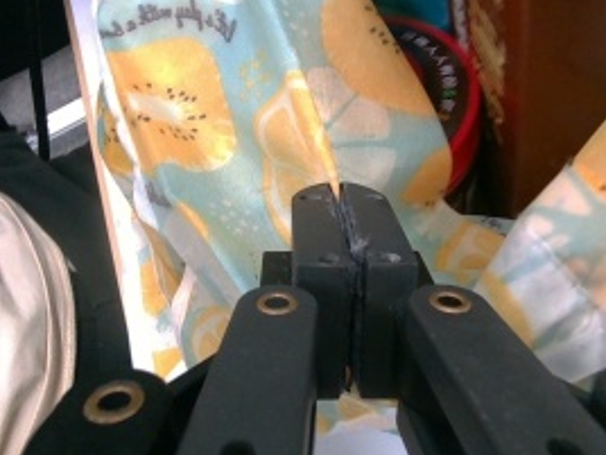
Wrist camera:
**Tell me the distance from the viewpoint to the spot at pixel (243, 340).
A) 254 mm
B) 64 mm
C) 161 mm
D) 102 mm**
B

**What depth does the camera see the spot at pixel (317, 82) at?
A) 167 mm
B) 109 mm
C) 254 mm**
B

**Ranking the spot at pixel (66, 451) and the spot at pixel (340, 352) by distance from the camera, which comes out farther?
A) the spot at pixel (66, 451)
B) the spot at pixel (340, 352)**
B

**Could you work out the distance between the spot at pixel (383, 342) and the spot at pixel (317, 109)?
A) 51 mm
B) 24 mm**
A

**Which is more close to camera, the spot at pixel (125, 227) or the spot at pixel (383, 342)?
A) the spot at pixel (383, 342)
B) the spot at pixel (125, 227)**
A

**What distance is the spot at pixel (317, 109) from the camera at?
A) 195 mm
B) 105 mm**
B

